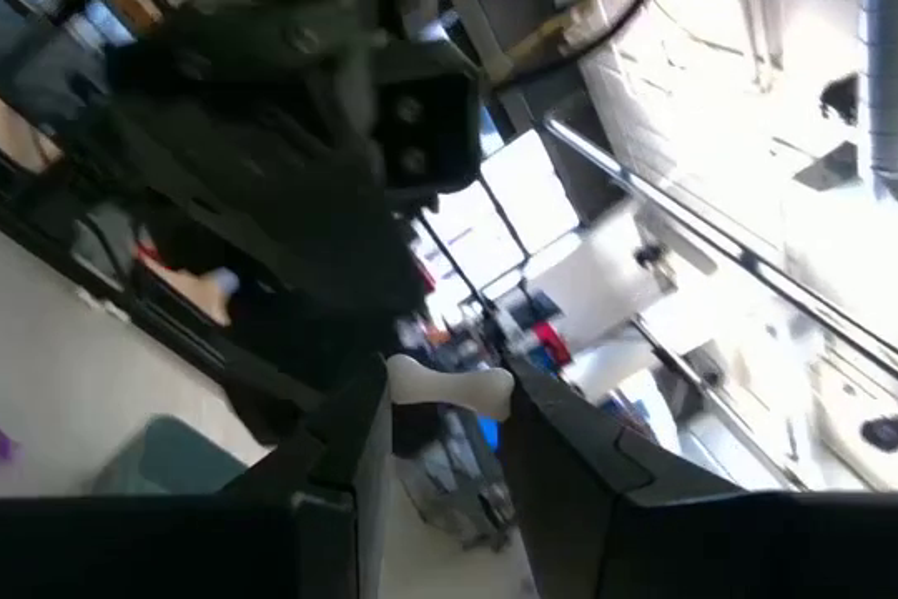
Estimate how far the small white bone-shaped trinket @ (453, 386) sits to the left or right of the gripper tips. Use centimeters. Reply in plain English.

Probably 0.2 centimetres left.

